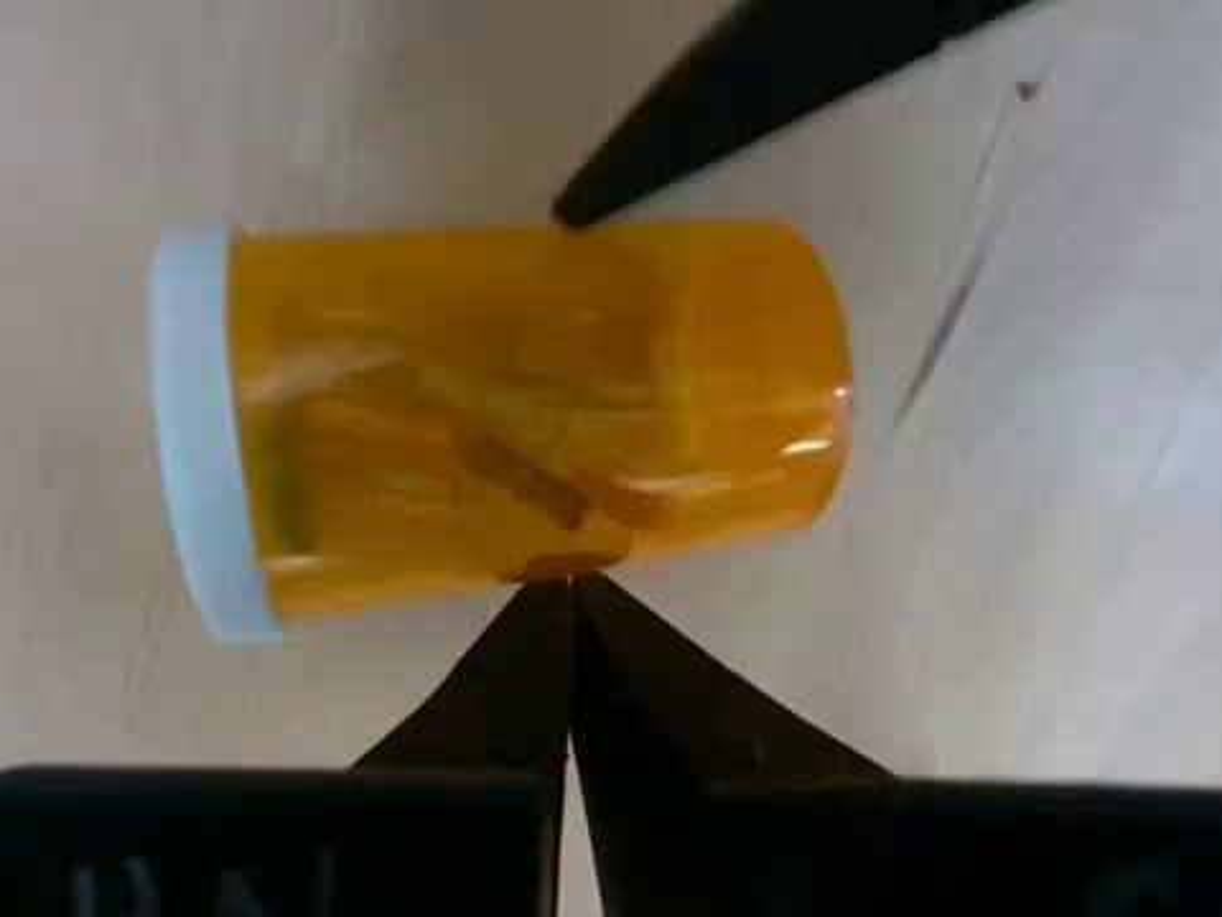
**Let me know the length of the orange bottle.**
Approximately 3.0in.

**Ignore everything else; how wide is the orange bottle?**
About 1.6in.

